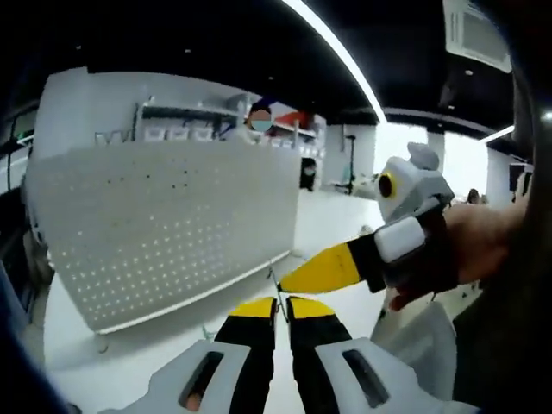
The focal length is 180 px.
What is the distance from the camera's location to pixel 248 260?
51.5 cm

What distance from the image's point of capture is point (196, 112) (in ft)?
7.025

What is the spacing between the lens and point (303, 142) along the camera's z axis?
14.186 ft

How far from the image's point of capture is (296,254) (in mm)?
661

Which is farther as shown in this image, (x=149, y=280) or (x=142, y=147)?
(x=149, y=280)

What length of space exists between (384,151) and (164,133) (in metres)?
5.338

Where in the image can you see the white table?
(128,371)

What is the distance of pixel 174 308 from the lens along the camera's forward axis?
1.119ft

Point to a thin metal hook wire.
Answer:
(273, 278)

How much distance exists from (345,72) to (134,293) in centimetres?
400.3

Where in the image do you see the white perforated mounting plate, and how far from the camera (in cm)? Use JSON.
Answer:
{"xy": [164, 220], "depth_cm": 30.6}

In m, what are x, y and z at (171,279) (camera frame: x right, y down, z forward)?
(-0.236, 0.151, 0.333)

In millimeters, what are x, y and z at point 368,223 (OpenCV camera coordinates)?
(559, 80, 1042)

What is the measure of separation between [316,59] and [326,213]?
112.13 inches

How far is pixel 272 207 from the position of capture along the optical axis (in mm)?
549

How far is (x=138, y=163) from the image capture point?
244 millimetres

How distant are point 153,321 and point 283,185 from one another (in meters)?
0.526

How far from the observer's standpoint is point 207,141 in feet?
1.123
